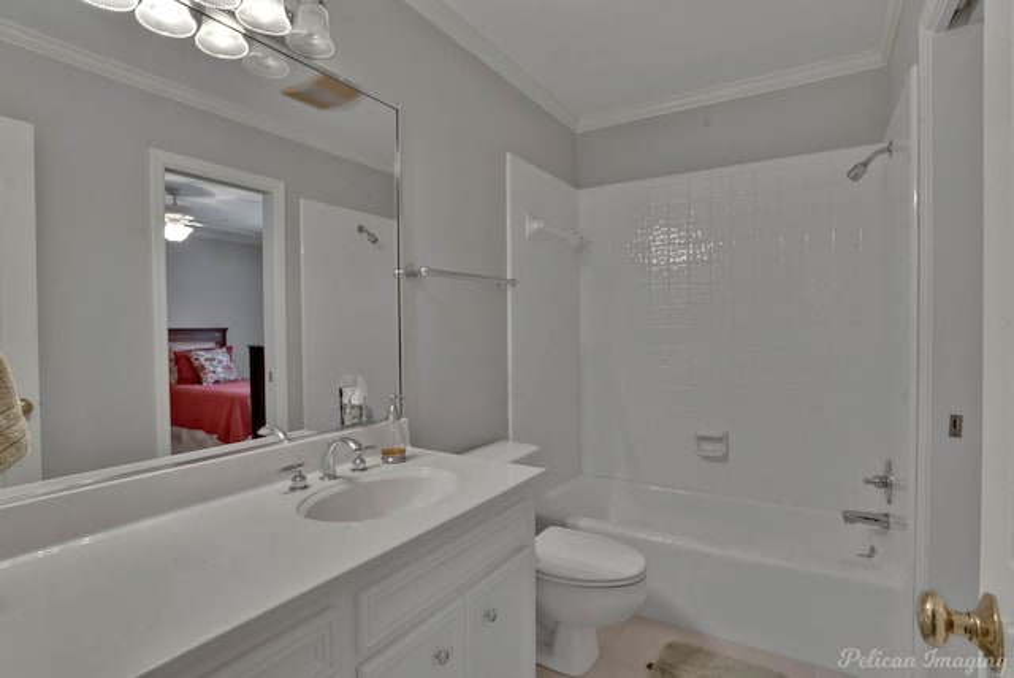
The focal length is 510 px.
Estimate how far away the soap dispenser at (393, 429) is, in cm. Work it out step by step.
Edges: (394, 394), (393, 463)
True span ≈ 23.5 cm
Apparent span = sqrt((394 - 393)^2 + (463 - 394)^2) = 69 px
Distance from the camera = focal length * true span / apparent span = 510 * 23.5 / 69 = 173.7 cm
